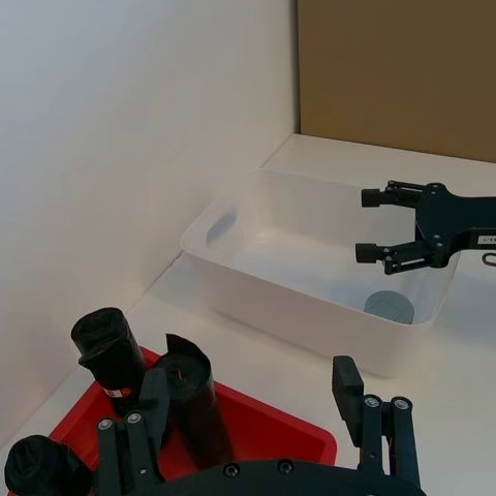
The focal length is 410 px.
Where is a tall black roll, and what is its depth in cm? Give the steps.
Location: (101, 335)
Endpoints: (92, 371), (139, 350)
Span in the image = √((139 - 92)² + (371 - 350)²) = 51 px
Physical span ≈ 4.4 cm
Depth = focal length × physical span / span in the image = 410 × 4.4 / 51 = 35.4 cm
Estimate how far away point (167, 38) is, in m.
0.51
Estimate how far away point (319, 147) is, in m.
0.86
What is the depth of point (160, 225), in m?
0.60
